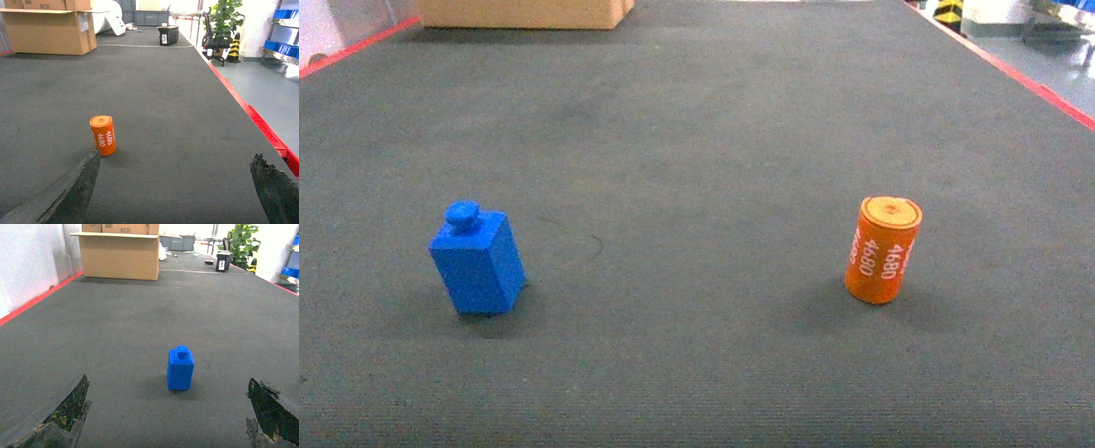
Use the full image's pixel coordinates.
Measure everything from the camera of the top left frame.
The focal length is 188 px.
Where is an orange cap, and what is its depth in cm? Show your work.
Location: (103, 135)
Edges: (100, 115), (105, 156)
Span in pixels = √((105 - 100)² + (156 - 115)²) = 41 px
True span ≈ 8.8 cm
Distance from the camera = focal length · true span / span in pixels = 188 · 8.8 / 41 = 40.4 cm
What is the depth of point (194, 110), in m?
0.597
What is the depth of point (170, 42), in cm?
150.8
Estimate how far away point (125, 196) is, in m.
0.330
